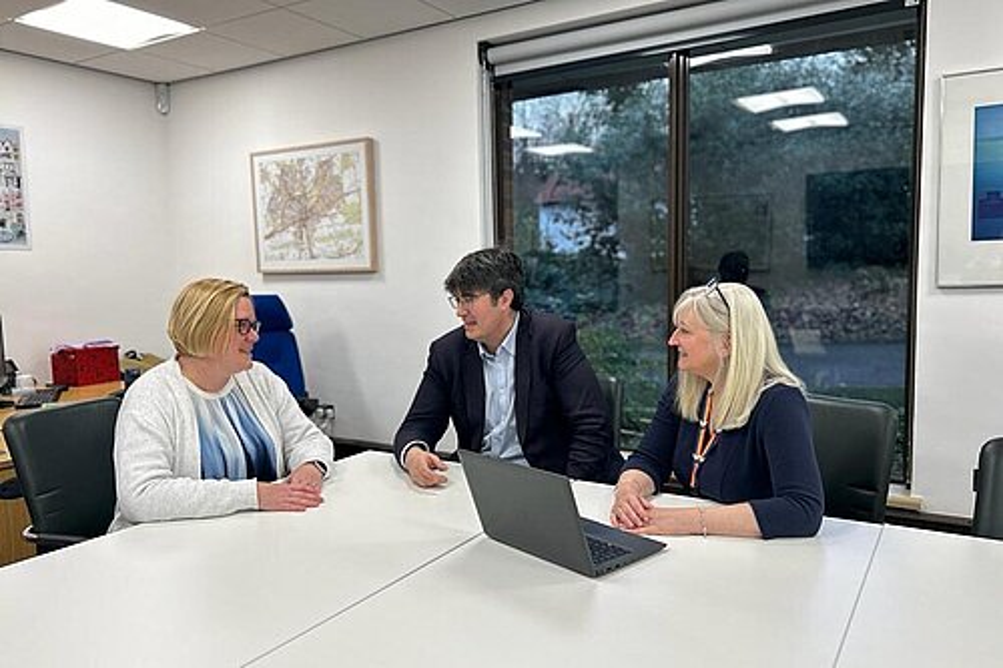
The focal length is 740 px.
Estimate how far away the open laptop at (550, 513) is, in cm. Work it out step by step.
Endpoints: (461, 466), (666, 547)
Physical size ≈ 42.1 cm
Size in the image = sqrt((666 - 461)^2 + (547 - 466)^2) = 220 px
Distance from the camera = focal length * physical size / size in the image = 740 * 42.1 / 220 = 141.6 cm
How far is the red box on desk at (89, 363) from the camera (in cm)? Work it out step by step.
Endpoints: (50, 368), (119, 360)
Physical size ≈ 36.3 cm
Size in the image = sqrt((119 - 50)^2 + (368 - 360)^2) = 69 px
Distance from the camera = focal length * physical size / size in the image = 740 * 36.3 / 69 = 389.3 cm
